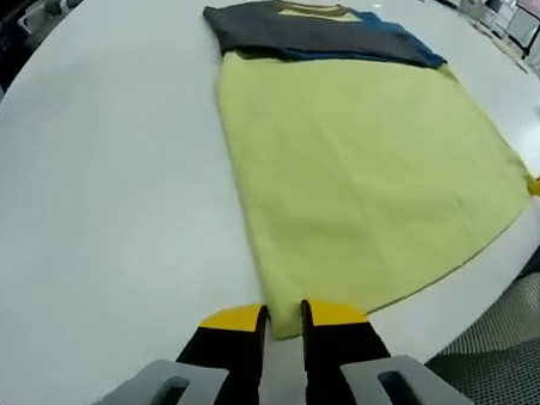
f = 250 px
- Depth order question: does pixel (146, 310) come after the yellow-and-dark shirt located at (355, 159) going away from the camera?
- nope
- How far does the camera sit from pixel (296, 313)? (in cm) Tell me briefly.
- Approximately 12.4 centimeters.
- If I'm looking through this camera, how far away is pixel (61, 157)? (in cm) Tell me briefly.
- 15.2 centimeters from the camera.
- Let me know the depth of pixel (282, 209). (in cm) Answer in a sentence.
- That's 15.2 centimeters.
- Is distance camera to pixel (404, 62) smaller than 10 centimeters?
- nope
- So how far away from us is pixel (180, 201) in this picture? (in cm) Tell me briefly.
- Maybe 14.8 centimeters.
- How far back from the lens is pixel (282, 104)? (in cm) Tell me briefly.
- Somewhere near 19.5 centimeters.
